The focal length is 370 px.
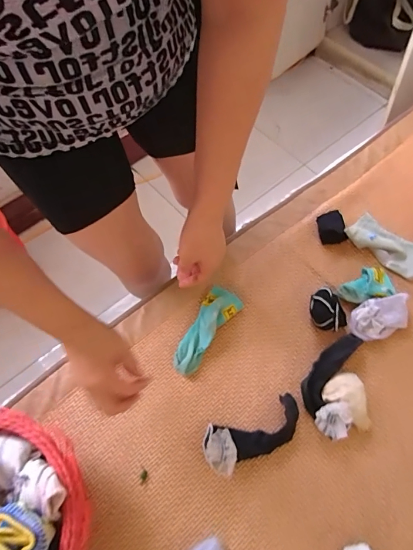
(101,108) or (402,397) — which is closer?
(101,108)

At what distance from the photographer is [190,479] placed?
54.2cm

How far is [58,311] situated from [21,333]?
837 millimetres

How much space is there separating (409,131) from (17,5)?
32.63 inches

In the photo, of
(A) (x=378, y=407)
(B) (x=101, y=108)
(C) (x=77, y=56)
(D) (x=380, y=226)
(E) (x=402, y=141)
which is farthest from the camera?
(E) (x=402, y=141)

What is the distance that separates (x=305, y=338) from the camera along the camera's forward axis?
2.060 feet

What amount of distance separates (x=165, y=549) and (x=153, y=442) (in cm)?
13.7

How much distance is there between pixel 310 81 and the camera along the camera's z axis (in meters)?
1.655

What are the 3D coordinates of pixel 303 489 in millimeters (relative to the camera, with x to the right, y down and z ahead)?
(146, 320, 532)

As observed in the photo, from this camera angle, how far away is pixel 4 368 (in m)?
1.136

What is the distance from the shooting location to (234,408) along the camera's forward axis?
23.06 inches

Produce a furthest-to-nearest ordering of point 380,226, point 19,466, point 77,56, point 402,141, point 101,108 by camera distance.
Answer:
1. point 402,141
2. point 380,226
3. point 19,466
4. point 101,108
5. point 77,56

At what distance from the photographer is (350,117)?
1.571 metres

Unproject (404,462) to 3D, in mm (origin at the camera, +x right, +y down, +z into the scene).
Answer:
(300, 284, 526)

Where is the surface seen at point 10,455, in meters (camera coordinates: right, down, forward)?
(-0.247, 0.231, 0.489)

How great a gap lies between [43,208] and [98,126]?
189mm

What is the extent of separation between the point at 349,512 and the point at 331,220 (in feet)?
1.622

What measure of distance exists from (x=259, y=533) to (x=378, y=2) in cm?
179.7

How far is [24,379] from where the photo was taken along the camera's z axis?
1136 mm

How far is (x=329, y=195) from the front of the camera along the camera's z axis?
751 mm

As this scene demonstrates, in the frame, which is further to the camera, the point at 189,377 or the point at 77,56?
the point at 189,377

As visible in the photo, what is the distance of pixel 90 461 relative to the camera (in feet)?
1.833

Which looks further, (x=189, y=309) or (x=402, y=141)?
(x=402, y=141)
